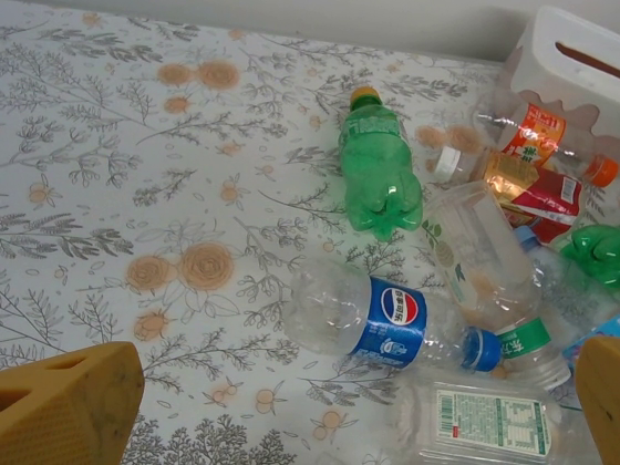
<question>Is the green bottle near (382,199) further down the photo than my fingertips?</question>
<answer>No.</answer>
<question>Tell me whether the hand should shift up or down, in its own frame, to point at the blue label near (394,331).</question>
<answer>Down.</answer>
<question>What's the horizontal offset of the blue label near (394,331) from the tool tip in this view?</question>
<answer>Right: 25 millimetres.</answer>
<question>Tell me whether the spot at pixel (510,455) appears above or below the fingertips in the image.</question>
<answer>Below.</answer>
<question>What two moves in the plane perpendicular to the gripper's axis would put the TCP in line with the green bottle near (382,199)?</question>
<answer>Right: 20 millimetres / down: 69 millimetres.</answer>
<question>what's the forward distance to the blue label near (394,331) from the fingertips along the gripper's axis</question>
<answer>147 millimetres.</answer>
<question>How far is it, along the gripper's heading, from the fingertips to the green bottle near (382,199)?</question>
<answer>227 millimetres.</answer>
